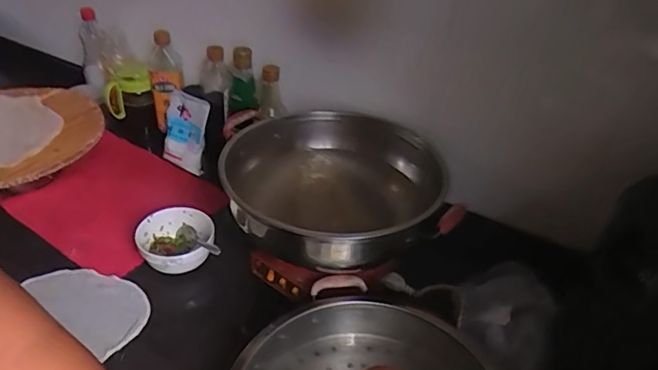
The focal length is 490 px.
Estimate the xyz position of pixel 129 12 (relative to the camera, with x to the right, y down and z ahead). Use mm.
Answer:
(-390, -337, 955)

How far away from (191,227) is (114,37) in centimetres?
43.6

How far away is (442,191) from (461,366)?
23.7cm

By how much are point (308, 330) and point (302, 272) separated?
0.268ft

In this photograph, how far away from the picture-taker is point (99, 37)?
0.982 metres

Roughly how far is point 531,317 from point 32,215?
0.832 m

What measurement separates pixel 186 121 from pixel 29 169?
275 mm

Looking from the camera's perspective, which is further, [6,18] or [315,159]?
[6,18]

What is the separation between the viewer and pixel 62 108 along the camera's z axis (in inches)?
35.86

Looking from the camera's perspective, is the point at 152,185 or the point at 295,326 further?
the point at 152,185

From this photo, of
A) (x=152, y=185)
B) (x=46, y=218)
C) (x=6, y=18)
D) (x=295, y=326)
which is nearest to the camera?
(x=295, y=326)

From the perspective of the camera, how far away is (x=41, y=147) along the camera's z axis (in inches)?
32.26

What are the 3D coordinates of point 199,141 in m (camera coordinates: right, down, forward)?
(-0.251, -0.085, 0.948)

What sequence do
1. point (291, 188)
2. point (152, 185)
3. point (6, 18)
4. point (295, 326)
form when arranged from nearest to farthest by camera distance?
1. point (295, 326)
2. point (291, 188)
3. point (152, 185)
4. point (6, 18)

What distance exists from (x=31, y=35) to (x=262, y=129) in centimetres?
72.8

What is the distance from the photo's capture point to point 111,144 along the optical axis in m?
1.021

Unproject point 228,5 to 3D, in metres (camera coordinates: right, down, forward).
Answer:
(-0.164, -0.293, 0.798)

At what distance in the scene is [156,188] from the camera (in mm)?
929

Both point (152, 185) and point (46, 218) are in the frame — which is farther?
point (152, 185)

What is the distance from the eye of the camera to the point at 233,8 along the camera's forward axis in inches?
31.15

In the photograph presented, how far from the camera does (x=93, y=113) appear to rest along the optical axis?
0.893m

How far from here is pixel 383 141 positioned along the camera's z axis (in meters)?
0.801

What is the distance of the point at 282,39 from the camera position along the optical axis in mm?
746
